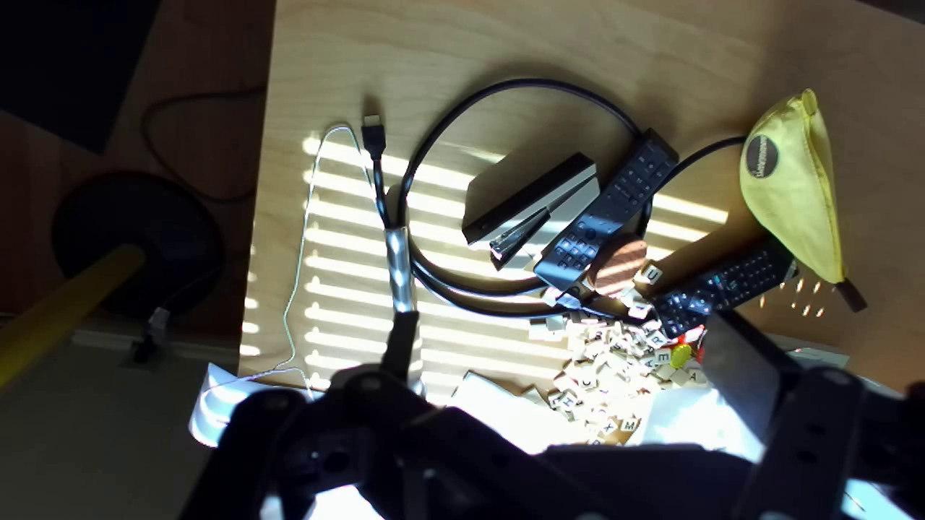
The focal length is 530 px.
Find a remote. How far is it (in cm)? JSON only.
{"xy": [569, 253], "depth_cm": 53.5}
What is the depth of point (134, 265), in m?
1.171
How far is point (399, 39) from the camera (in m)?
0.460
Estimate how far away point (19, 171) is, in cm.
115.9
